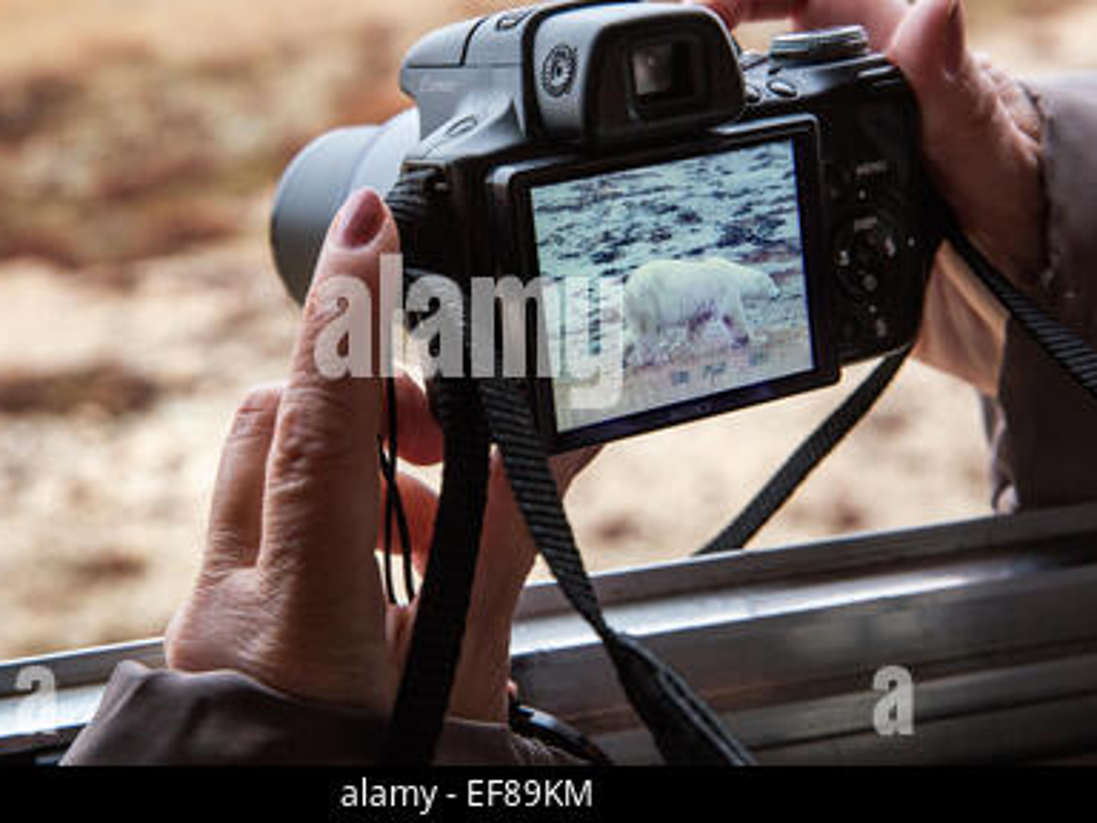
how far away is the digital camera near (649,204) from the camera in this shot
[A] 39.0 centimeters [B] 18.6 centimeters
A
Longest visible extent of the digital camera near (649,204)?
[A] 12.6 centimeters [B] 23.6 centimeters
A
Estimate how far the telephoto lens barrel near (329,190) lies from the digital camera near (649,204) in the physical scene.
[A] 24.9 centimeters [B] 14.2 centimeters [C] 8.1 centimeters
C
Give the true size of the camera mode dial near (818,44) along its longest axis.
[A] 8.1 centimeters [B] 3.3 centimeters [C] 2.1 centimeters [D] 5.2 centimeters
C
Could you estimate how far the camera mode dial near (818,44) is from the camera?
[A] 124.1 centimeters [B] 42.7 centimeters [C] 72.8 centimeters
B
